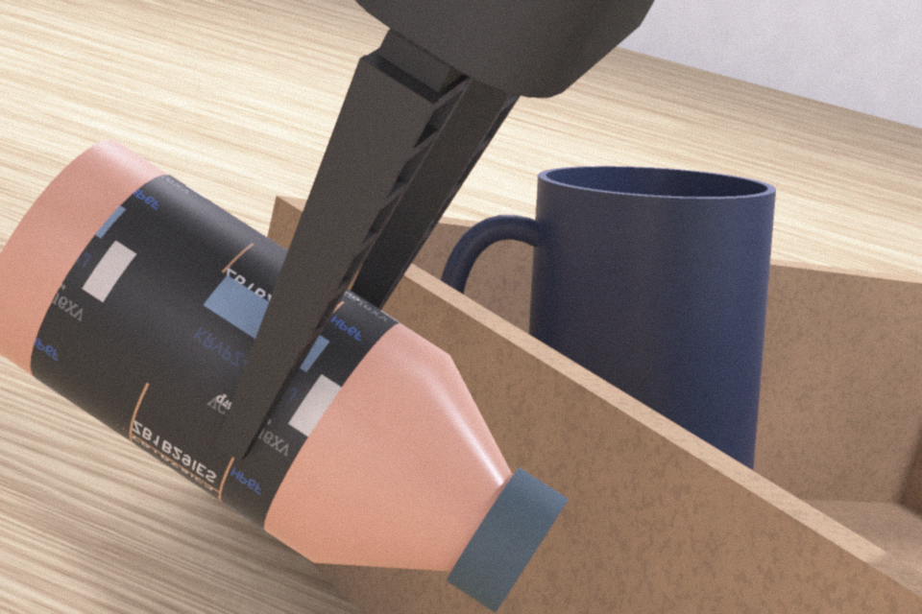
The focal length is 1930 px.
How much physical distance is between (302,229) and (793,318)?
0.586 metres

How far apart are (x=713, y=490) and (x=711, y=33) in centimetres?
332.9

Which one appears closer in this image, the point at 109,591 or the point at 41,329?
the point at 41,329

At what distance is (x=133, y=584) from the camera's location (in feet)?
2.198

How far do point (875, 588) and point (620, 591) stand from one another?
10.4 centimetres

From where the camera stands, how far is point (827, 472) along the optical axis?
3.167 feet

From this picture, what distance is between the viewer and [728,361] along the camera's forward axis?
0.710 meters

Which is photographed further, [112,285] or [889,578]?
[889,578]

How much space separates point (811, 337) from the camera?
36.67 inches

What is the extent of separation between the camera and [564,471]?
597 mm

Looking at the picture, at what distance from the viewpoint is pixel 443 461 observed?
412mm

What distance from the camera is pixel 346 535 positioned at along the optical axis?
1.351 feet

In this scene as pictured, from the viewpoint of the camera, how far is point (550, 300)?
719 millimetres

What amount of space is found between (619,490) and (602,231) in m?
0.150

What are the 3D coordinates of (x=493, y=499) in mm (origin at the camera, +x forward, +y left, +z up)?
(417, -7, -42)

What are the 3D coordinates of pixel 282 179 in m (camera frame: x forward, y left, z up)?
(1.510, 0.140, 0.100)

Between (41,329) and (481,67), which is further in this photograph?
(41,329)

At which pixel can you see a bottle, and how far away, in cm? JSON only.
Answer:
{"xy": [176, 347], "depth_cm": 40.9}
